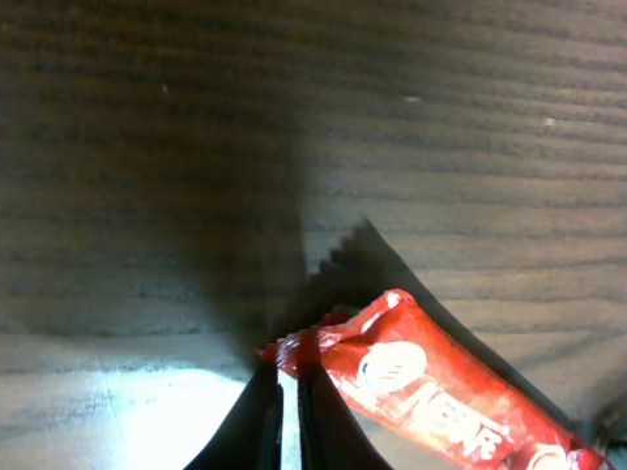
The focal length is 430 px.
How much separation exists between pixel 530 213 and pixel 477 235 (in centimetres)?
1.3

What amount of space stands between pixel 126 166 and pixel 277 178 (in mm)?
25

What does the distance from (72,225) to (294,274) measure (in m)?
0.04

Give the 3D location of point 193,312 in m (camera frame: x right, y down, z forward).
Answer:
(-0.024, 0.015, 0.082)

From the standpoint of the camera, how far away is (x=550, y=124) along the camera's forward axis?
0.09m

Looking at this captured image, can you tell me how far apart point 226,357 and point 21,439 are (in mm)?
46

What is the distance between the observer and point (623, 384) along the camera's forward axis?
0.15 metres

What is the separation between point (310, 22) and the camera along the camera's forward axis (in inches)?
2.47

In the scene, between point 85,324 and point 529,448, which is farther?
point 529,448

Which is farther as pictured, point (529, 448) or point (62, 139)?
point (529, 448)

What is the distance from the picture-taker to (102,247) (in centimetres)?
7.0

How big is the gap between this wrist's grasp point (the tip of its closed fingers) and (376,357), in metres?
0.02

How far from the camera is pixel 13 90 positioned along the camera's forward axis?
5.5 centimetres

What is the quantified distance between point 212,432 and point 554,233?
9.5cm

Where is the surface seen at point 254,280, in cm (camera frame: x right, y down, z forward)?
(-1.2, 0.9, 8.3)

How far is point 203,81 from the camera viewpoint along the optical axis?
0.06 m

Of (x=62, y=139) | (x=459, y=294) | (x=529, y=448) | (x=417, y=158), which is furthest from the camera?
(x=529, y=448)

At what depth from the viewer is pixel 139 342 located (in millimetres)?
82

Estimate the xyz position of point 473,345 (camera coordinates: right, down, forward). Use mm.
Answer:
(42, 29, 116)

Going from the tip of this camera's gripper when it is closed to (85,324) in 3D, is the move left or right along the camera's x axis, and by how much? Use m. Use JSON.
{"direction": "left", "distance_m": 0.035}

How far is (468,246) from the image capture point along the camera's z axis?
96mm

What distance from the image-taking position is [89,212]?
66 millimetres

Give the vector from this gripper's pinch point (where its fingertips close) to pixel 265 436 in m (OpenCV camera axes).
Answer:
(-0.001, -0.002, -0.028)

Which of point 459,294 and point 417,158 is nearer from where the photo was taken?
point 417,158

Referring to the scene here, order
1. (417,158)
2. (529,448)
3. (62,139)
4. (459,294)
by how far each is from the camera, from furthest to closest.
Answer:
(529,448)
(459,294)
(417,158)
(62,139)

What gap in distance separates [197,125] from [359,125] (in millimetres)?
27

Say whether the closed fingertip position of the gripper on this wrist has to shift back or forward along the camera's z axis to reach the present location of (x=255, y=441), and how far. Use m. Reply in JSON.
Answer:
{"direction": "back", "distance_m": 0.034}
